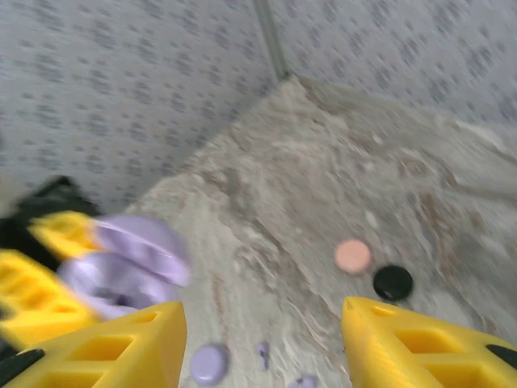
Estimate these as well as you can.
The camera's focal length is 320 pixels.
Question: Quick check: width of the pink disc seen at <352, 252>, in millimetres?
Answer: ~47mm

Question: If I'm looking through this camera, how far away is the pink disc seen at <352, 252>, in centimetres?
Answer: ~44.0cm

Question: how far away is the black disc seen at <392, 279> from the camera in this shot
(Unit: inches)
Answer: ~15.7in

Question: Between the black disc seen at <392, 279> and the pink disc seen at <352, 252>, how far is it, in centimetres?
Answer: ~6.3cm

